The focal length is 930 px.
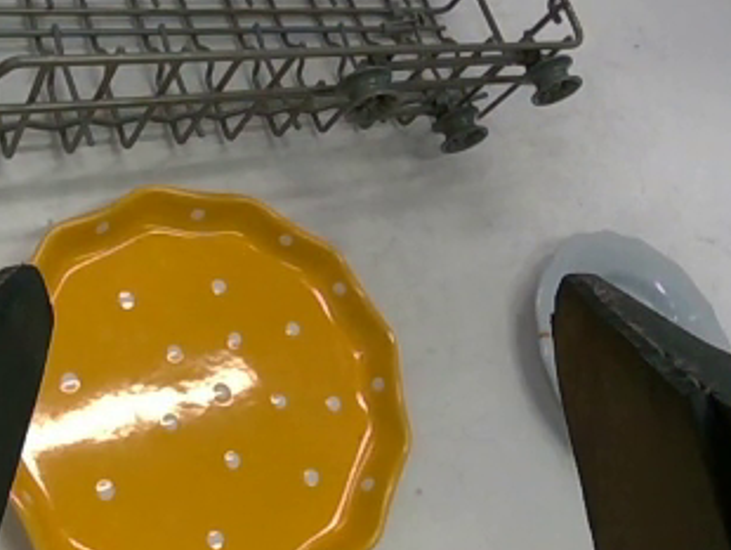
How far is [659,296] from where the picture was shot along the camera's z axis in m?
0.583

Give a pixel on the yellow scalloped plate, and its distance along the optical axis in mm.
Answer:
[218, 404], 423 mm

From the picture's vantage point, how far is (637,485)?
11.2 centimetres

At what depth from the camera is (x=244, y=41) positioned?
20.20 inches

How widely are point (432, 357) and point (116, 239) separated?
0.179 metres

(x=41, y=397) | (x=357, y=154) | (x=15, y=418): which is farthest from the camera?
(x=357, y=154)

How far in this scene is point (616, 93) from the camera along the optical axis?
667 mm

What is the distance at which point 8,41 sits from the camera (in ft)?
1.449

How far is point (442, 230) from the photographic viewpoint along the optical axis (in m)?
0.537

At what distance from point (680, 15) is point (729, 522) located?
0.737 m

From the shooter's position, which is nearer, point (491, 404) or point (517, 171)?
point (491, 404)

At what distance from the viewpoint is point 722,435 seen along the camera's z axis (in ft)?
0.290

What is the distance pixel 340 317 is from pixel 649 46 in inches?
15.43

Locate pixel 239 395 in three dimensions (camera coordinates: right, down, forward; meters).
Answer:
(-0.058, 0.054, 0.429)

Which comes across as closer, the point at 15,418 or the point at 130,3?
the point at 15,418

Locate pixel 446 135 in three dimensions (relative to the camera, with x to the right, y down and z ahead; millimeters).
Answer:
(46, -80, 527)

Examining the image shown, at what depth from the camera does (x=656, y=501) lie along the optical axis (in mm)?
106

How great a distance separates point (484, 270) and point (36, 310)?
1.358ft
